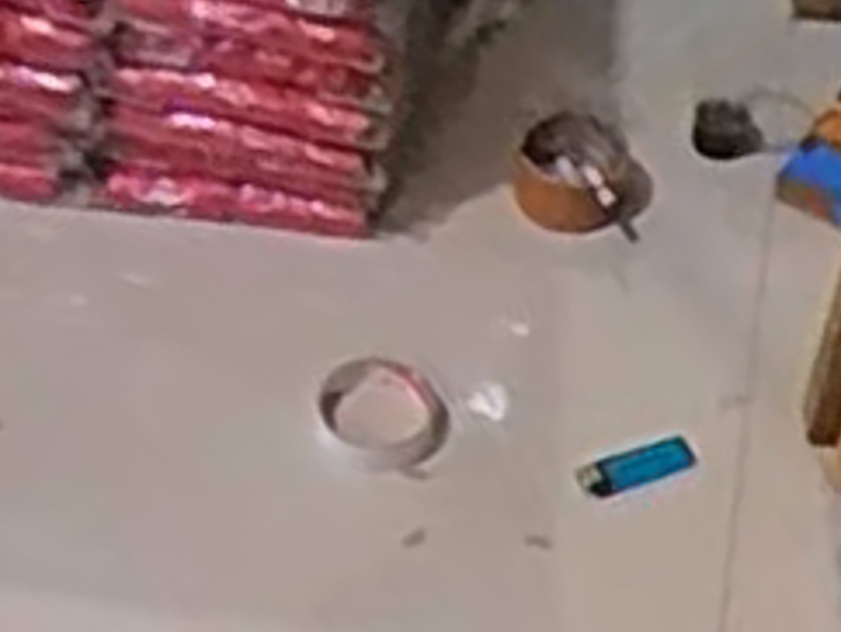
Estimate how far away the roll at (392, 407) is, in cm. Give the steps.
Opposite edges: (316, 412), (449, 412)
True size: about 8.9 cm
Size in the image = 449 - 316 = 133 px
Focal length: about 2200 px
Distance = focal length * true size / size in the image = 2200 * 8.9 / 133 = 147.2 cm
